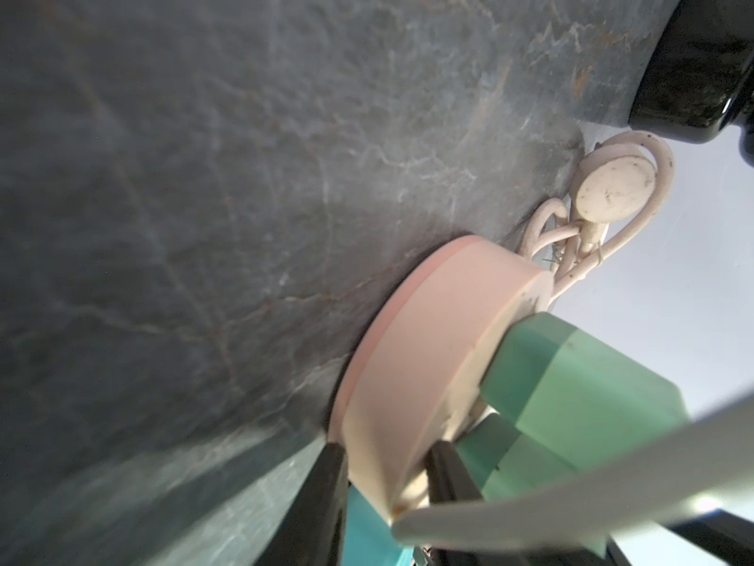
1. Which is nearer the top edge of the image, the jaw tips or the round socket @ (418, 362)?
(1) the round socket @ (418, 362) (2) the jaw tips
1
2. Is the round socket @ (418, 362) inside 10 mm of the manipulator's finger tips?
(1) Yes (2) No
2
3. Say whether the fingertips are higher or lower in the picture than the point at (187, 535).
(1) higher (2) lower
1
